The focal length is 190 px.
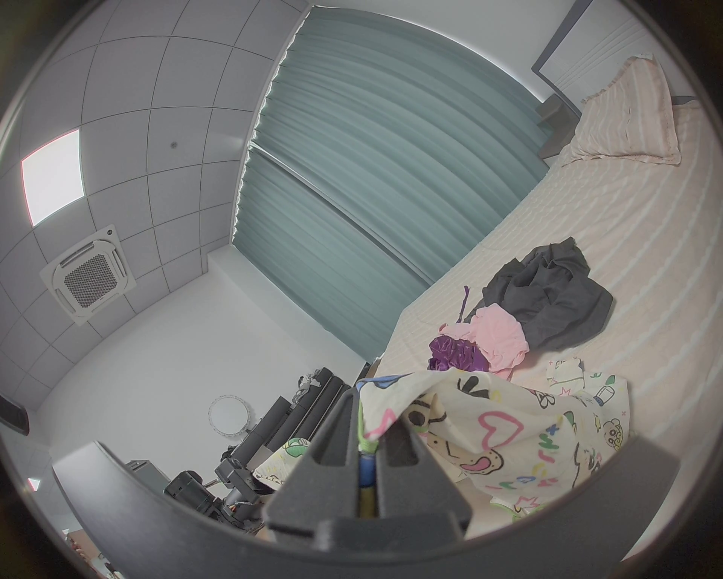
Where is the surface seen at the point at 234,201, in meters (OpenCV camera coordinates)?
(-1.713, -1.188, 2.212)

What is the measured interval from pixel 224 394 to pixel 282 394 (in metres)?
0.729

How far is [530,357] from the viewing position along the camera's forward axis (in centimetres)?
34.1

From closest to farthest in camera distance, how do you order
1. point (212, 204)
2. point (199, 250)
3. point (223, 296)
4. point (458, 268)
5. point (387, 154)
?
point (458, 268), point (387, 154), point (212, 204), point (199, 250), point (223, 296)

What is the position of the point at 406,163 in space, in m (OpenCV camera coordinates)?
(0.347, -0.974, 1.328)

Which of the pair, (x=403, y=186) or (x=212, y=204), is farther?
(x=212, y=204)

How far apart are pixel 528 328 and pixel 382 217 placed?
1477 mm

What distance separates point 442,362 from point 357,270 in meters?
1.587

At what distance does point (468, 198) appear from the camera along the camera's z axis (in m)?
1.274

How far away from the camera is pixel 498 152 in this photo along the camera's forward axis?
1.017 meters

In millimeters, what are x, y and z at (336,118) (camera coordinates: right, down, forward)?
(-211, -1447, 1316)

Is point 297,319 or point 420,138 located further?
point 297,319

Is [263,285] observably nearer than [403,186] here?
No

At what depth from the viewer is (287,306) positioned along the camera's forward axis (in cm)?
259.6

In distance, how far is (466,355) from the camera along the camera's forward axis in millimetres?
468

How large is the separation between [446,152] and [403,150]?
1.084ft

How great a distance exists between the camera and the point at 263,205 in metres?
2.089

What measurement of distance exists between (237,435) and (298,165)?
295.2 cm

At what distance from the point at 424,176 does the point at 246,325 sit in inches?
109.29

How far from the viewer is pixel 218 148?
1447mm

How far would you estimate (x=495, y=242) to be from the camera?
2.912 ft

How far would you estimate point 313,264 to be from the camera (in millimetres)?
2236

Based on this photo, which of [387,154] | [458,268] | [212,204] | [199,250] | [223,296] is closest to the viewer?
[458,268]
